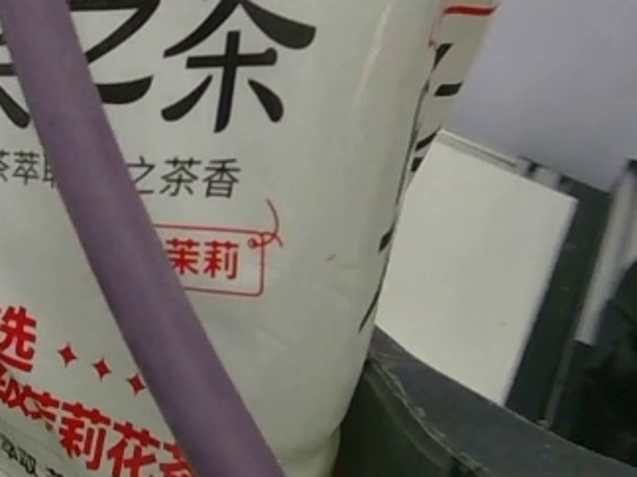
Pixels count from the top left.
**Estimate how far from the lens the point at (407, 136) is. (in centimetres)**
The point at (407, 136) sits about 9.1 cm away.

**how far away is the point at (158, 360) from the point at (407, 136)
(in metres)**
About 0.035 m.

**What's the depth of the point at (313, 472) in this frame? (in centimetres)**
It's about 10.3 cm away.

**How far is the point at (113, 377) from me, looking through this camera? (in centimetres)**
9.5 cm from the camera.

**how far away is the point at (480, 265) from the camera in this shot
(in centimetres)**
The depth is 73.1 cm.

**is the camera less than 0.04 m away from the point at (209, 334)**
nope

